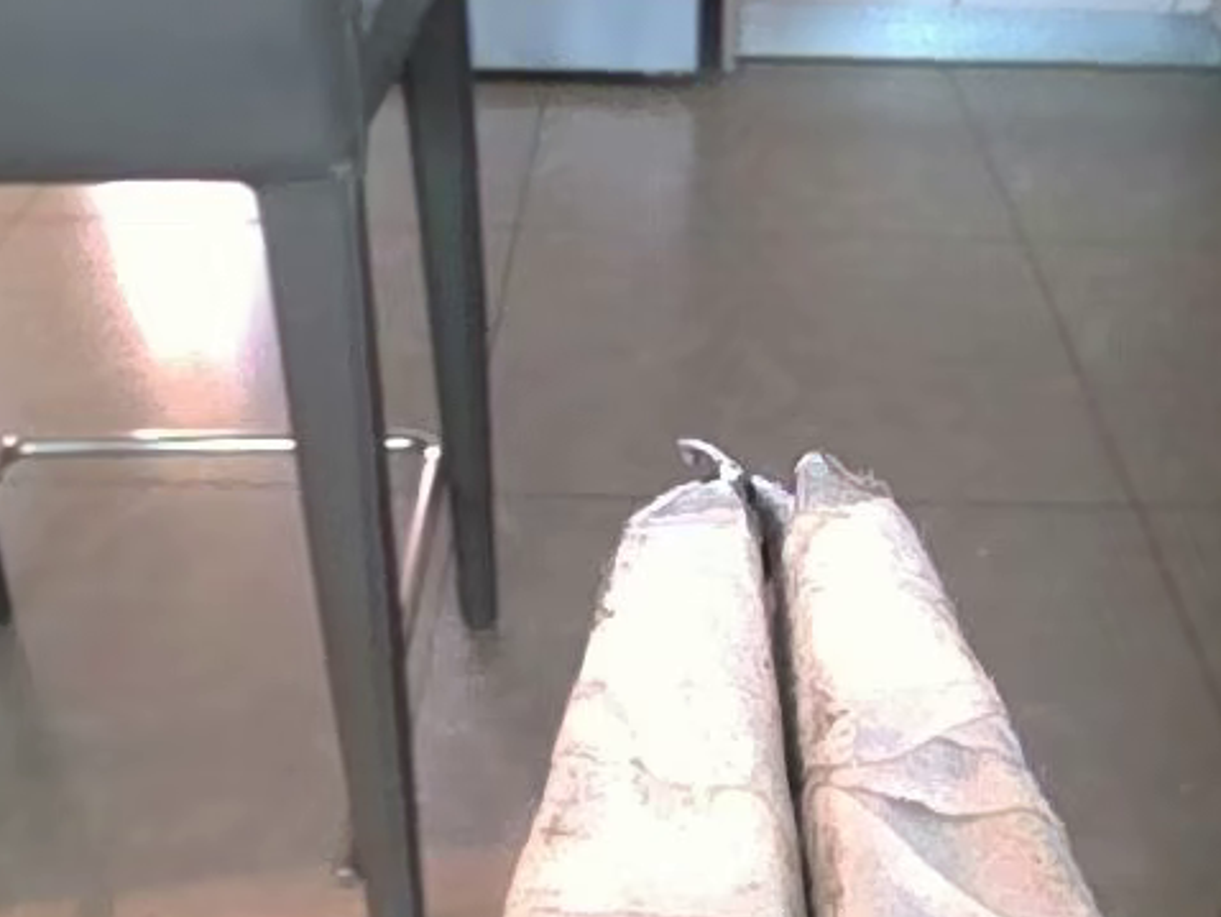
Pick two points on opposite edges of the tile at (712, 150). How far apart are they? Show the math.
Real span ~ 59.6 cm
Opposite edges: (540, 149), (982, 152)
Span in the image = sqrt((982 - 540)**2 + (152 - 149)**2) = 442 px
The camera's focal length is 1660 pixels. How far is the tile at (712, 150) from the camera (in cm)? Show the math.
Depth = focal length * real span / span in the image = 1660 * 59.6 / 442 = 223.8 cm
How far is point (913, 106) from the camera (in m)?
2.372
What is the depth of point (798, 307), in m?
1.847
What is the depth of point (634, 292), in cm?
187.2
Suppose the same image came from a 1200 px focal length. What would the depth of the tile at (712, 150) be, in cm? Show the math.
Depth = focal length * real span / span in the image = 1200 * 59.6 / 442 = 161.8 cm
